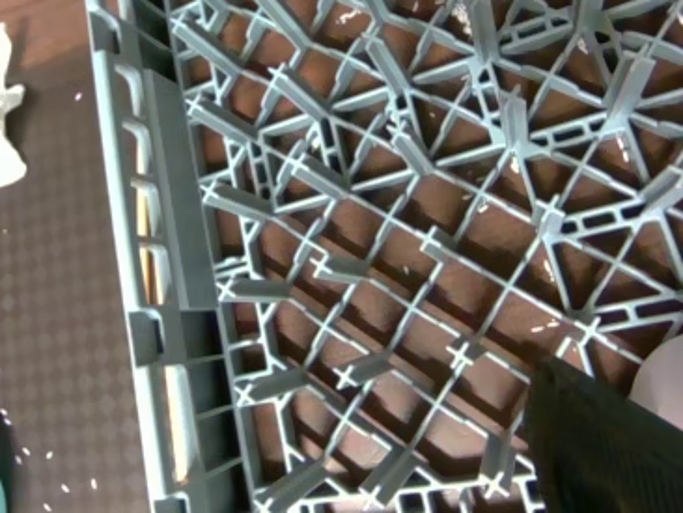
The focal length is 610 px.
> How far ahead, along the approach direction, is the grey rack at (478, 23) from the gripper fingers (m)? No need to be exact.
The forward offset of the grey rack at (478, 23) from the gripper's fingertips along the approach axis is 0.29 metres.
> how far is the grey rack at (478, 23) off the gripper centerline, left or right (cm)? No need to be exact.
Relative to the jaws, the side-to-side position of the grey rack at (478, 23) is 13 centimetres right.
